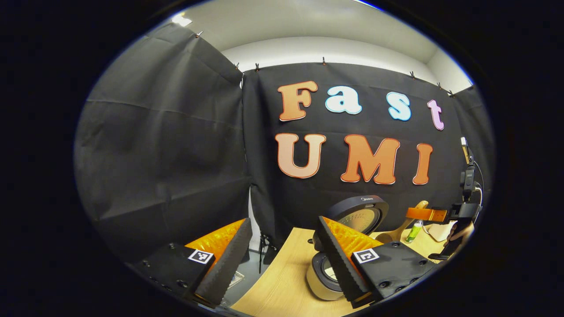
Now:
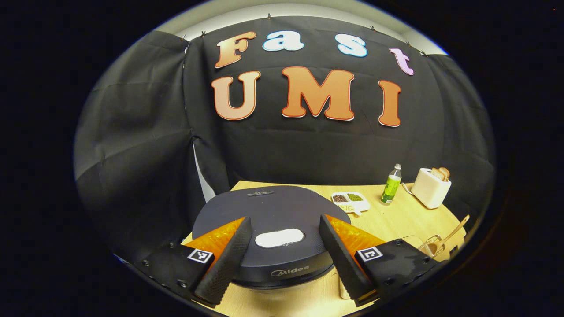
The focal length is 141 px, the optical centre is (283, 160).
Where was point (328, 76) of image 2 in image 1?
[381, 145]
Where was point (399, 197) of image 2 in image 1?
[419, 236]
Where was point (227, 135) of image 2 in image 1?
[285, 188]
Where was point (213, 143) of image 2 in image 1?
[269, 191]
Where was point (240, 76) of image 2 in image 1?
[306, 137]
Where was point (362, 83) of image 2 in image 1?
[404, 149]
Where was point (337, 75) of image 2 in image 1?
[387, 144]
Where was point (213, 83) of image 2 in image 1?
[277, 137]
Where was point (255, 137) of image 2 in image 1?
[315, 193]
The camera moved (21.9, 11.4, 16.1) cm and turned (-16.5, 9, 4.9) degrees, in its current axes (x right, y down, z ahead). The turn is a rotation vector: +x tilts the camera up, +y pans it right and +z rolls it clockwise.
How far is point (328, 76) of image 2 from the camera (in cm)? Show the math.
In image 1: (381, 145)
Lens distortion: too large to triangulate
Estimated depth ≈ 53.4 cm
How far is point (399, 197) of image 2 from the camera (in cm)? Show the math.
In image 1: (419, 236)
Lens distortion: too large to triangulate
Estimated depth ≈ 50.0 cm
